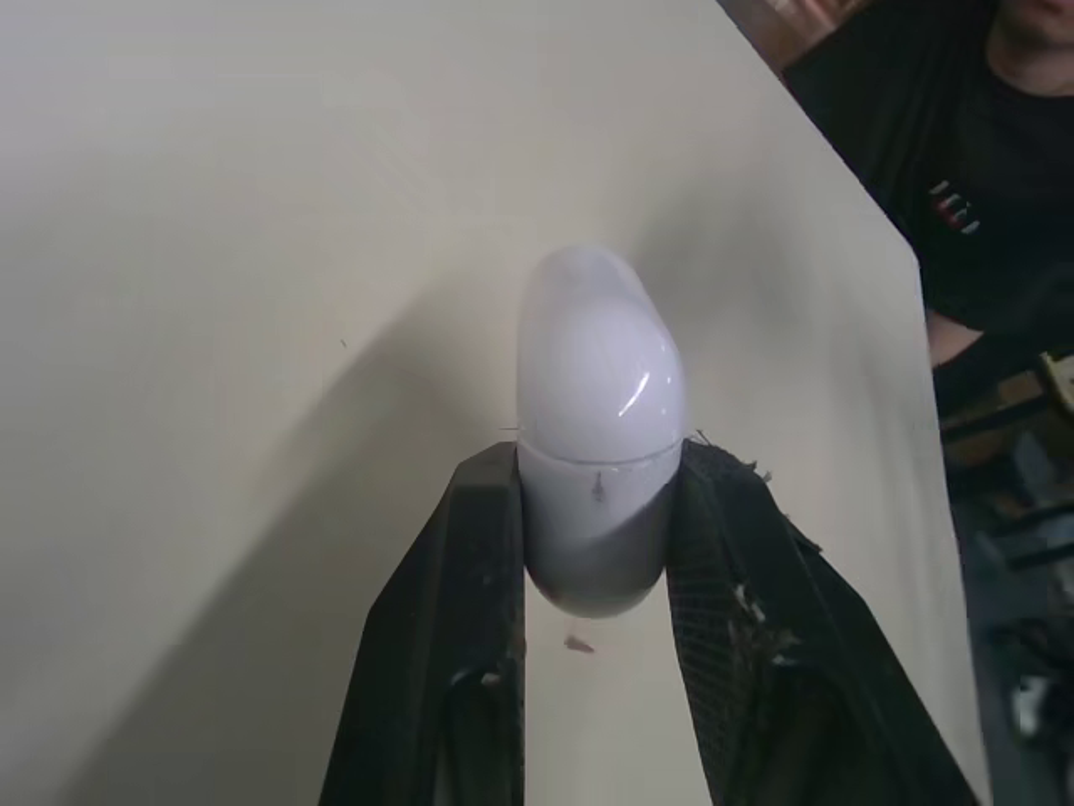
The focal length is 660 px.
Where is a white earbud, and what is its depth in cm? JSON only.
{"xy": [601, 395], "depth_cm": 7.2}
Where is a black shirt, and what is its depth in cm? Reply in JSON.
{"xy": [964, 158], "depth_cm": 85.3}
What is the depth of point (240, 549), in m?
0.106
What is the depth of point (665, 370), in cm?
7.6
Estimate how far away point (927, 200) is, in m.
0.884
